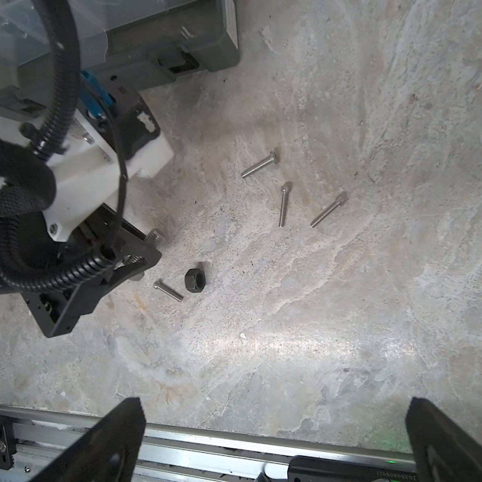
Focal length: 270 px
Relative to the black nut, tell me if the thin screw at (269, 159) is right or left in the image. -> Right.
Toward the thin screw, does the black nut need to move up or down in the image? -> Up.
